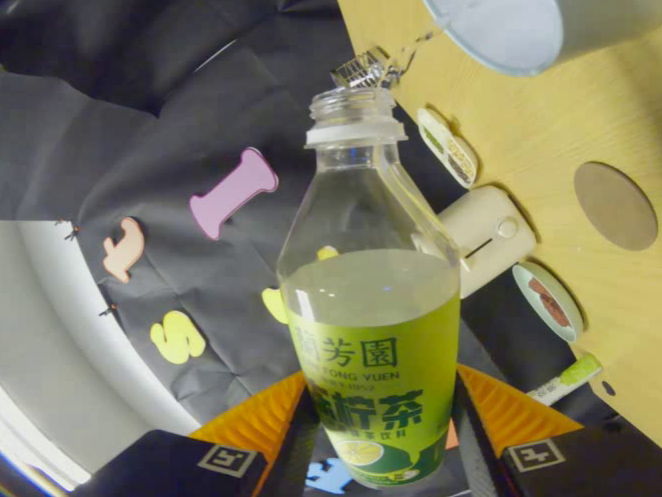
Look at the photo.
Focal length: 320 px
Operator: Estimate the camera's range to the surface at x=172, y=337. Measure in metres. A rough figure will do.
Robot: 1.06 metres
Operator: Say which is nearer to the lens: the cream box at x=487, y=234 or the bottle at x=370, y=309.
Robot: the bottle
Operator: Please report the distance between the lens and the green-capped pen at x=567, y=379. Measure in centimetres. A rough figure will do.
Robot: 44 centimetres
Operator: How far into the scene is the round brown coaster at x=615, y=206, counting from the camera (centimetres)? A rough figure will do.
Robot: 19 centimetres
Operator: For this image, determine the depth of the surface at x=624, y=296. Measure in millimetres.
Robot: 252 millimetres
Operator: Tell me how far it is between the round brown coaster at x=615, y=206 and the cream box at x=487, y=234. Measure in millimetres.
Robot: 211 millimetres
